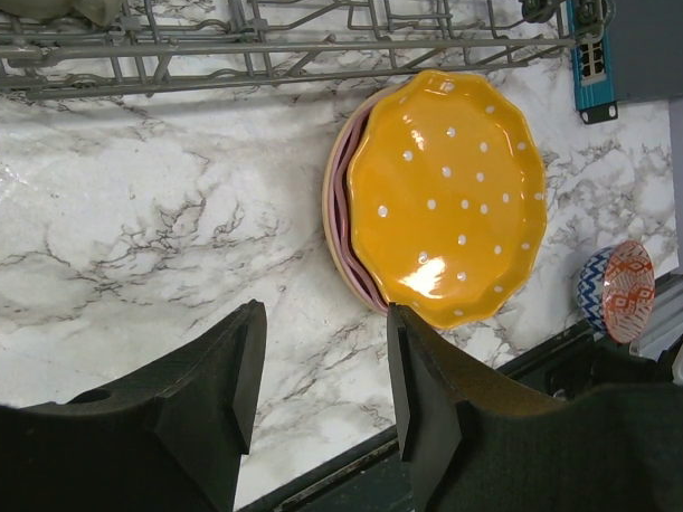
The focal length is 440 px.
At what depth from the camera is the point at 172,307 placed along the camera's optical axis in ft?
0.950

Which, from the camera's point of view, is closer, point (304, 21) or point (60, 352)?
point (60, 352)

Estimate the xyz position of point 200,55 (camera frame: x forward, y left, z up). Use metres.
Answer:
(0.292, 0.094, 0.134)

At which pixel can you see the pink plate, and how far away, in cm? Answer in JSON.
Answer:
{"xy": [340, 209], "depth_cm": 30.7}

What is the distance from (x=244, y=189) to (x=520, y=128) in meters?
0.233

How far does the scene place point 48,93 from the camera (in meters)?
0.228

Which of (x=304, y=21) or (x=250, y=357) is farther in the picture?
(x=304, y=21)

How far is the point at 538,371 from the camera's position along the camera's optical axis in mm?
504

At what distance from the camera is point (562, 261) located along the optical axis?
1.708 feet

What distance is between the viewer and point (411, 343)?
0.350ft

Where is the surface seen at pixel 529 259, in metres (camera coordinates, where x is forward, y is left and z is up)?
(0.378, -0.163, -0.003)

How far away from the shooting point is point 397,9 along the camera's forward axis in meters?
0.370

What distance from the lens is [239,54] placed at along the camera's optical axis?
305 millimetres

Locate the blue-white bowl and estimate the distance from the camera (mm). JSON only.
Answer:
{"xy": [594, 304], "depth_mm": 484}

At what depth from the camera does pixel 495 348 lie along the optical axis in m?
0.462

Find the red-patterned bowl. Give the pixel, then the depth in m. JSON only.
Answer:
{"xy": [631, 287], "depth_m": 0.503}

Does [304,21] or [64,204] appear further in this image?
[304,21]

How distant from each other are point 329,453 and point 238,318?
10.85 inches

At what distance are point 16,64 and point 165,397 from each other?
24.9 cm

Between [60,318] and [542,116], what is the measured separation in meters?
0.495
